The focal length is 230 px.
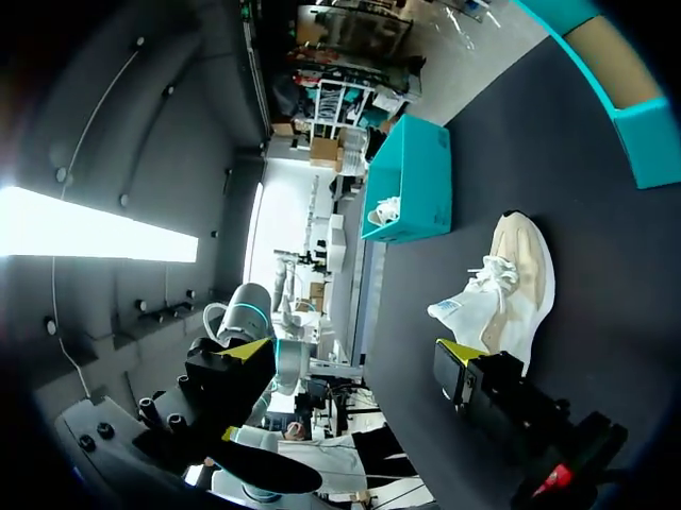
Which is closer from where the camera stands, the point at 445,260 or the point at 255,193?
the point at 445,260

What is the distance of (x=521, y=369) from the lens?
63 mm

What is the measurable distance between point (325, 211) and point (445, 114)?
3.169m

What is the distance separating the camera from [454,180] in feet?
1.591

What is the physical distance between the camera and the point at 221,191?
13.612 feet

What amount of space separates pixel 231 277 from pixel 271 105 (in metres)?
3.886

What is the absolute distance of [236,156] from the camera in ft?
14.283

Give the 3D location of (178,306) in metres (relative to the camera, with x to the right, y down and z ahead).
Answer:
(-3.013, 0.764, 2.874)

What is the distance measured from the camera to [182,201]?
2.775m

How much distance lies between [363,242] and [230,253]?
4.106m

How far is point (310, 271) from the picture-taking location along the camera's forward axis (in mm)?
4605

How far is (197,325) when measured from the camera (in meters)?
3.010

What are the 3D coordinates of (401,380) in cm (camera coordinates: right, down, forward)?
(14.8, 38.1, 63.1)

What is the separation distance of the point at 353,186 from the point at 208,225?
3050 mm

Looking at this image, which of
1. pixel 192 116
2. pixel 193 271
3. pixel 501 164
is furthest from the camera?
pixel 193 271

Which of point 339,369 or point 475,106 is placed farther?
point 339,369

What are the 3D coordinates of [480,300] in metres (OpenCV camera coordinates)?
(0.146, 0.045, 0.230)

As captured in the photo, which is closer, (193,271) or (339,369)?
(339,369)

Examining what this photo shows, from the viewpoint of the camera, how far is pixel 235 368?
0.067m

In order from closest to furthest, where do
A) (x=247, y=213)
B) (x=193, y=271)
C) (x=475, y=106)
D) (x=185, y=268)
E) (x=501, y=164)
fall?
(x=501, y=164) < (x=475, y=106) < (x=185, y=268) < (x=193, y=271) < (x=247, y=213)

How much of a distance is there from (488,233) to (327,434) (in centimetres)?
559.5

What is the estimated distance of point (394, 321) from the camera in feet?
2.532

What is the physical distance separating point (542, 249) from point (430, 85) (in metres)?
3.003
